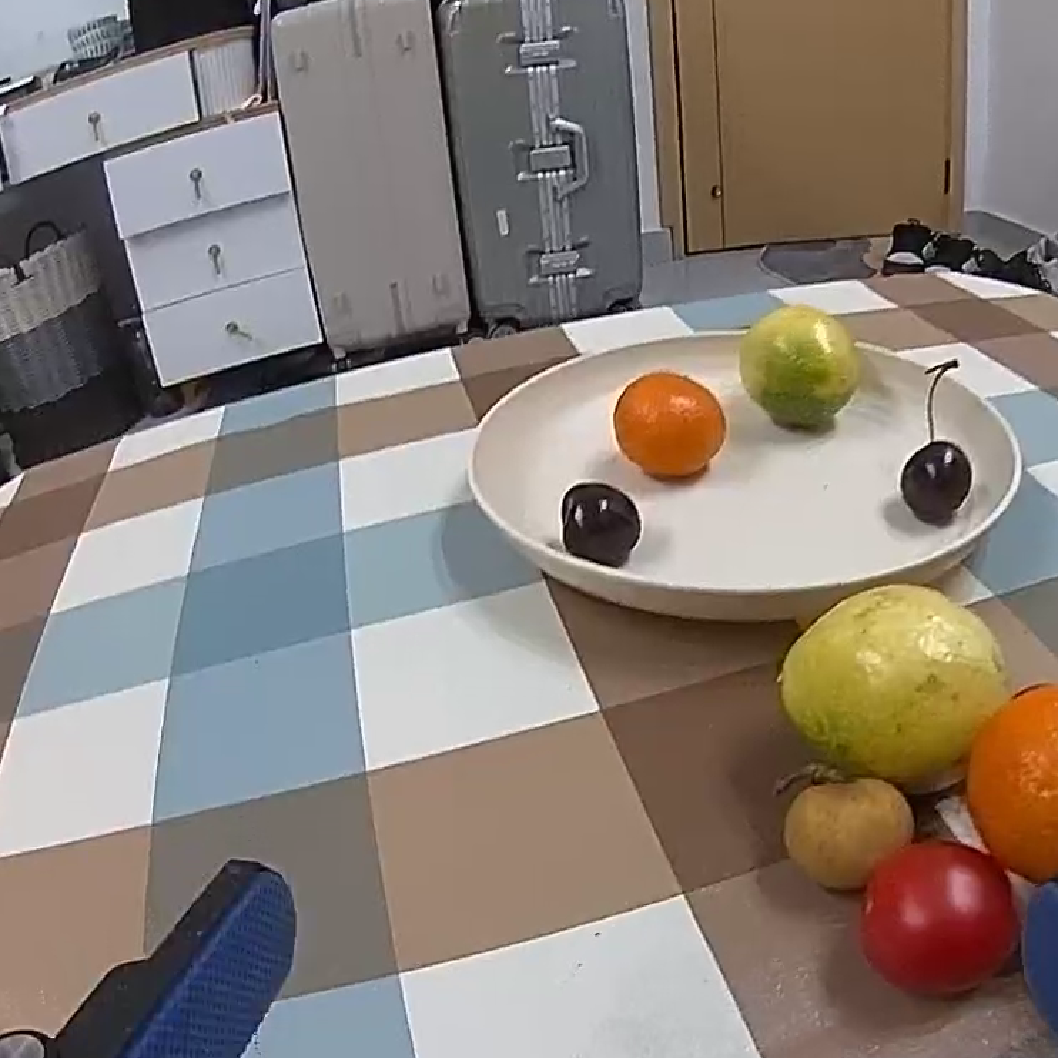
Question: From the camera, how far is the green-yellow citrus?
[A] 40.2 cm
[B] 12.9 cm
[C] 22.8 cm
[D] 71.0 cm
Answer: [A]

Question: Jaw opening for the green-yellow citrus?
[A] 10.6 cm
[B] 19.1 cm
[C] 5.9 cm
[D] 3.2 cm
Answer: [C]

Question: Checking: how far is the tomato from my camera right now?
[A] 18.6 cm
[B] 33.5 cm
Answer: [A]

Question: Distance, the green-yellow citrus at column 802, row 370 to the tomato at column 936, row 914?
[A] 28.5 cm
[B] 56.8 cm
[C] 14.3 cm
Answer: [A]

